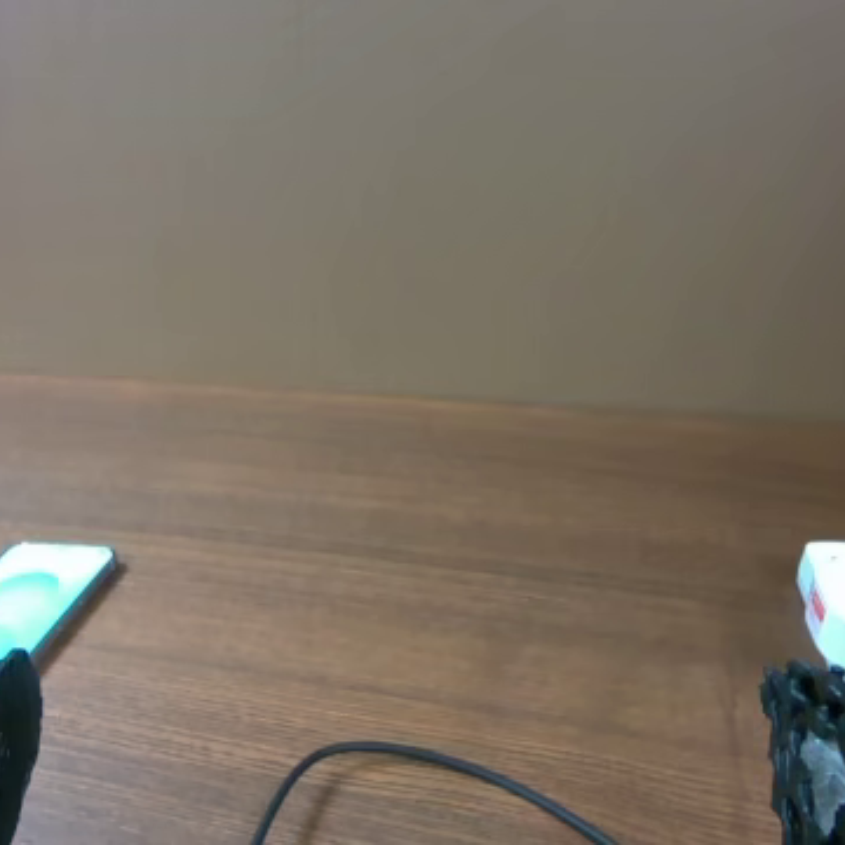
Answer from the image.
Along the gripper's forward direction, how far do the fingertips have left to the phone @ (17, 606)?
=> Around 24.6 centimetres forward.
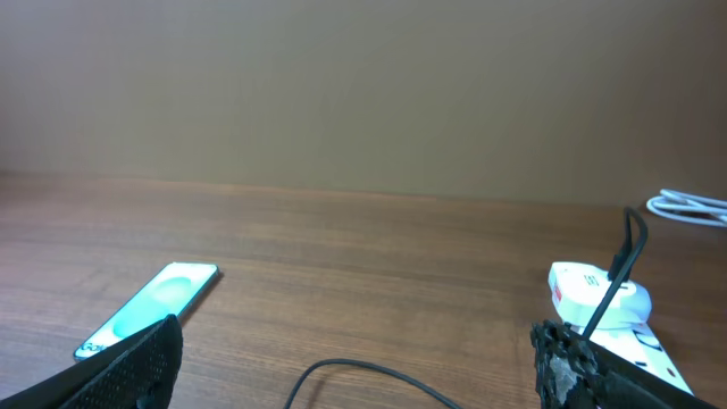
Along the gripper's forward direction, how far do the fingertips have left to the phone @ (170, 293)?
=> Around 24.6 centimetres forward.
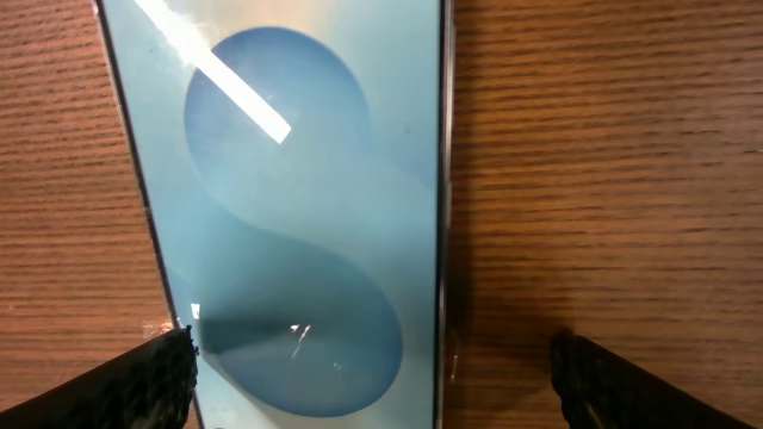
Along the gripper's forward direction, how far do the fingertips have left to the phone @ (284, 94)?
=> Around 1.2 centimetres forward.
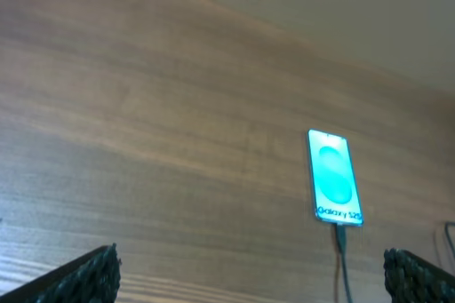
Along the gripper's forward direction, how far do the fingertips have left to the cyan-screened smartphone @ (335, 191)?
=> Around 26.1 centimetres forward.
